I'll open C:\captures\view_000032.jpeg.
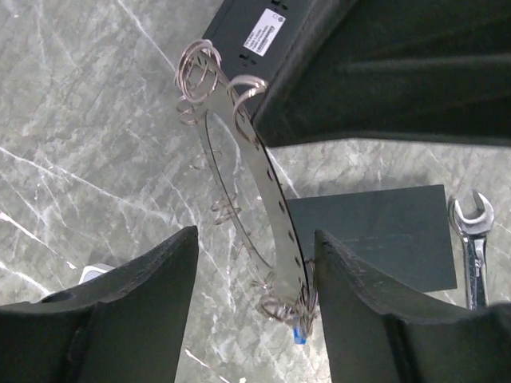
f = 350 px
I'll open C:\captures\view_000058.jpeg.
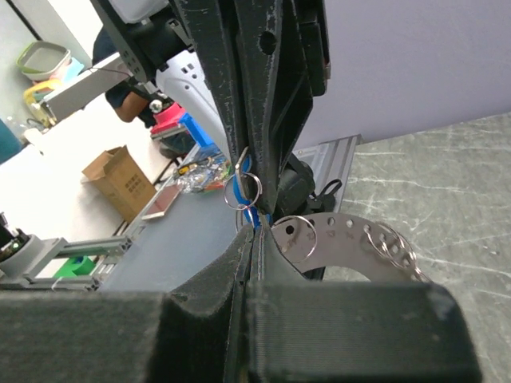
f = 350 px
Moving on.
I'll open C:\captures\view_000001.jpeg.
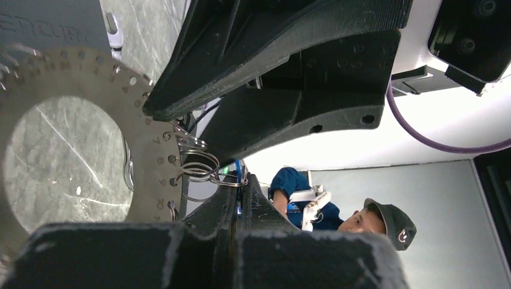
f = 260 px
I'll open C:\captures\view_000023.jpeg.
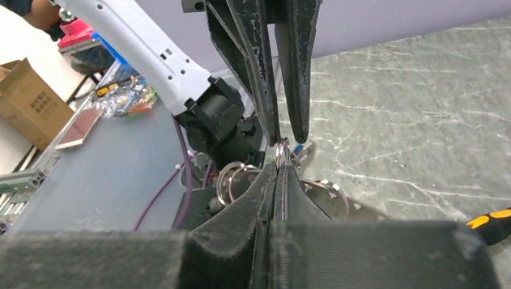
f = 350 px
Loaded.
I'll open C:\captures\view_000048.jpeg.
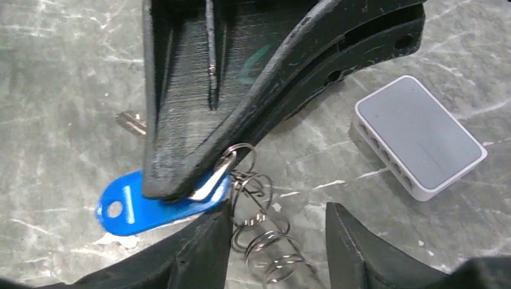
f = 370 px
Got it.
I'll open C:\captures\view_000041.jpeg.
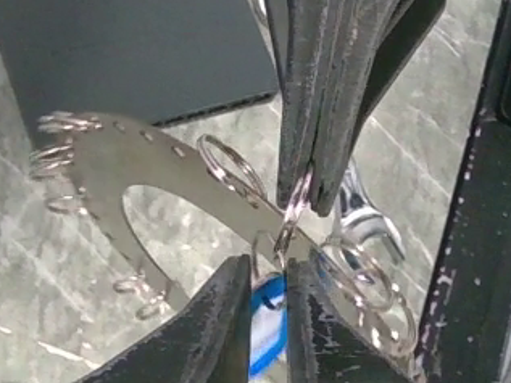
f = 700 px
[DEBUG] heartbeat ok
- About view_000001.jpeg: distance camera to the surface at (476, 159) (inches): 98.9
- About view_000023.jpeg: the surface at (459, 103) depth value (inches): 19.1
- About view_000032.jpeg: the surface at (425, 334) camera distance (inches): 1.7
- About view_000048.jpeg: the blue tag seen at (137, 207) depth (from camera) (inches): 5.1
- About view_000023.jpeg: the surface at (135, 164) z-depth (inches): 27.4
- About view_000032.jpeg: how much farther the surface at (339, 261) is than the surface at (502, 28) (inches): 1.4
